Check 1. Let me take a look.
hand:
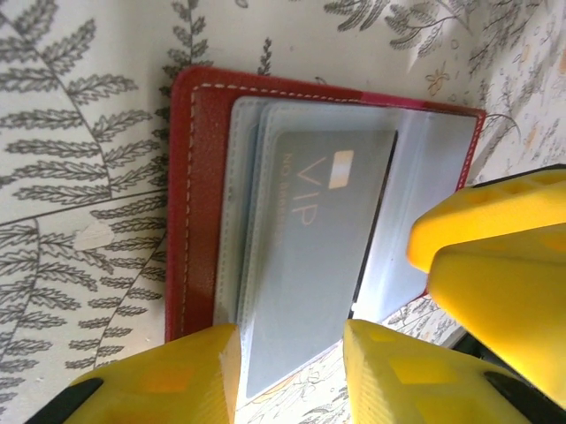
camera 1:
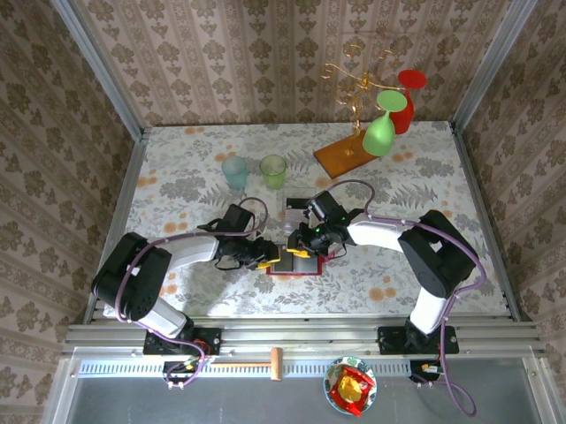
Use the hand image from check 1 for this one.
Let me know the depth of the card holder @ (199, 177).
7.4 centimeters
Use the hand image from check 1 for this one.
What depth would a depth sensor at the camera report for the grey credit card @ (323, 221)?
10.5 centimeters
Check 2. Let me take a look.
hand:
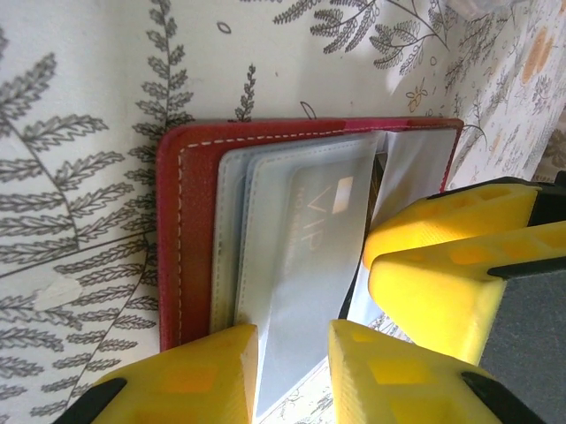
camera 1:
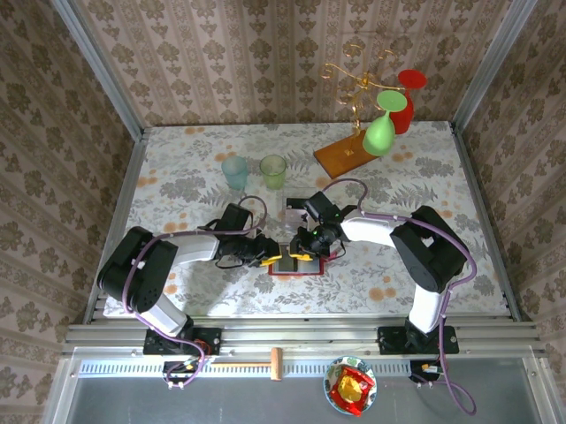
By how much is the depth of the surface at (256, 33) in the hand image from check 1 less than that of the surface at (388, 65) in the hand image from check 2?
3.5 centimeters
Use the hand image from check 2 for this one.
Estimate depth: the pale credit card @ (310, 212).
9.8 centimeters
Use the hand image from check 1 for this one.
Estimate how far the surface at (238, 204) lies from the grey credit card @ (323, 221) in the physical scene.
3.2 centimeters
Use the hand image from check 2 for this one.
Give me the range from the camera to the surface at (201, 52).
6.3 centimeters
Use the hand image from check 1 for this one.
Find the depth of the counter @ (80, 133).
6.1 centimeters
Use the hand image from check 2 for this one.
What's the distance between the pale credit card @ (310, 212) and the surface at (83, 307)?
5.9 centimeters
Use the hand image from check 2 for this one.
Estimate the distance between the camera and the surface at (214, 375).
6.5 centimeters
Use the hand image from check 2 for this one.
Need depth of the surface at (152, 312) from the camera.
7.8 centimeters
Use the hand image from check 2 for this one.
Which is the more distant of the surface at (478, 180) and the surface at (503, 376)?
the surface at (478, 180)
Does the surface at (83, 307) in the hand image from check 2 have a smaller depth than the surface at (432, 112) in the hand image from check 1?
yes
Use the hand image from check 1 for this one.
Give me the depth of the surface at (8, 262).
6.1 centimeters
